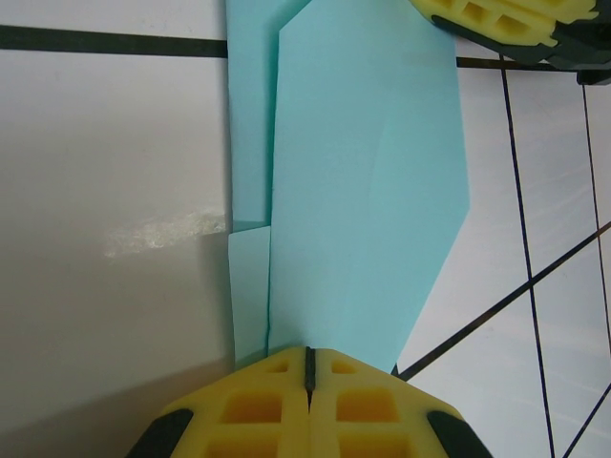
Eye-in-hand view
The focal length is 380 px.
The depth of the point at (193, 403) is 66 millimeters.
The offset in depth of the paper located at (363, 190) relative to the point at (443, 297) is -23 millimeters.
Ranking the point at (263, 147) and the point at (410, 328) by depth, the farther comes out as the point at (410, 328).
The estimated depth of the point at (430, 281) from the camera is 131 millimeters.
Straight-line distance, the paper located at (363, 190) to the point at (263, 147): 35 millimeters.
